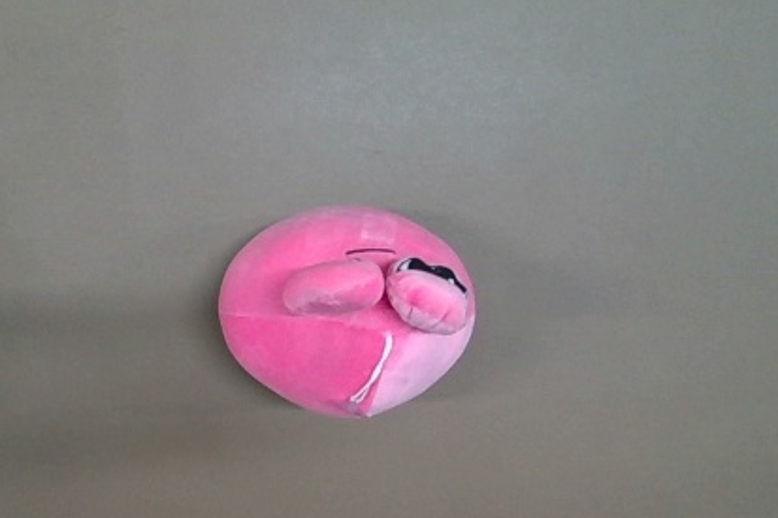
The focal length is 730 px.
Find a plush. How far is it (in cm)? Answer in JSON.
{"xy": [345, 302], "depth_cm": 42.7}
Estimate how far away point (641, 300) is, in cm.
61.8
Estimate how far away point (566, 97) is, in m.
0.576
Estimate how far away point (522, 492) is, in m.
0.660
